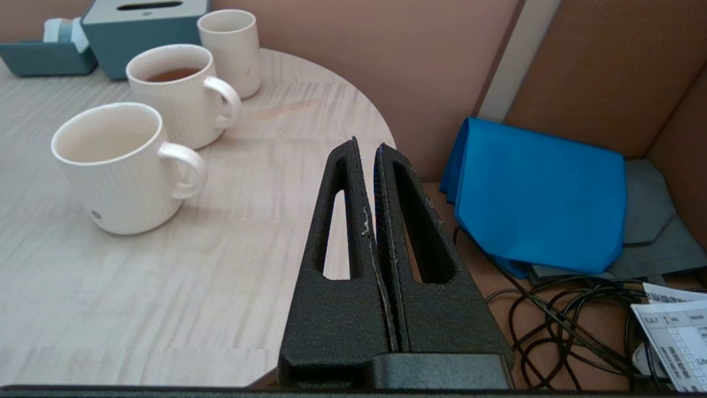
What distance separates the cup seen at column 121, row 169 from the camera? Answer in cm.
34.3 cm
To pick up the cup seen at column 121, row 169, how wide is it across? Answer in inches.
3.7 in
